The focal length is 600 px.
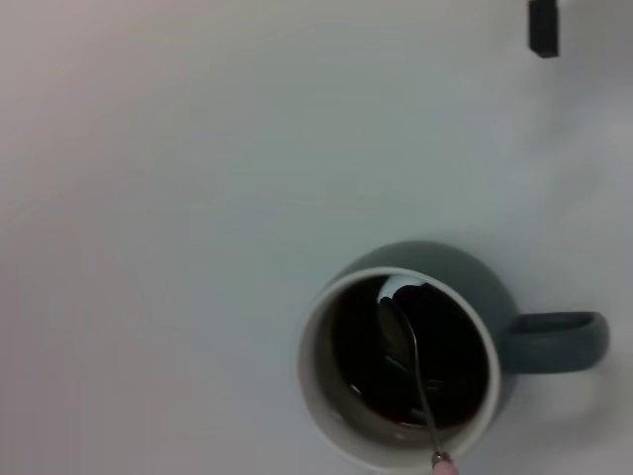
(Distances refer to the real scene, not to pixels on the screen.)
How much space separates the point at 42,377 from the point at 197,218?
0.508ft

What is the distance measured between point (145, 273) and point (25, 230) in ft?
0.315

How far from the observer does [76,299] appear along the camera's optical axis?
1.260 ft

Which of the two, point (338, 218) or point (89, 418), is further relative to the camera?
point (89, 418)

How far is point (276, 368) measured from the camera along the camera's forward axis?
33.7cm

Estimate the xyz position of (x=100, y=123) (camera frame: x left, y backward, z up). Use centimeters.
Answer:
(12.9, -37.5, 7.2)

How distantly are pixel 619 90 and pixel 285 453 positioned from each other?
0.249 metres

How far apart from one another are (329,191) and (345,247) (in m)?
0.032

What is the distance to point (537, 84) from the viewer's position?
286 mm

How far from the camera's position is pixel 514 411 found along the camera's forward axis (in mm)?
294

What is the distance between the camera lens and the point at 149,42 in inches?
14.19

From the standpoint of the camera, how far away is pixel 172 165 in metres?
0.357

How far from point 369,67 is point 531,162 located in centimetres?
9.5

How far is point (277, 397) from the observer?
337 mm

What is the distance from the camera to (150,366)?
366 millimetres

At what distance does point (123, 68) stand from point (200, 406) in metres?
0.208

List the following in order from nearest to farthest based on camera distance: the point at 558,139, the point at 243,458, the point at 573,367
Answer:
the point at 573,367 → the point at 558,139 → the point at 243,458

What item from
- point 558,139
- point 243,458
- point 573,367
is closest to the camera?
point 573,367

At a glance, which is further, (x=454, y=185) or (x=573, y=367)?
(x=454, y=185)

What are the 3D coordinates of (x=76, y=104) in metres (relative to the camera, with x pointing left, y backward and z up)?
(0.146, -0.380, 0.085)

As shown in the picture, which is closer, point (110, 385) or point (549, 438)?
point (549, 438)

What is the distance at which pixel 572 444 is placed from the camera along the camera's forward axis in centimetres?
28.5

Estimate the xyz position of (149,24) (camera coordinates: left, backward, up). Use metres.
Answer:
(0.095, -0.360, 0.128)
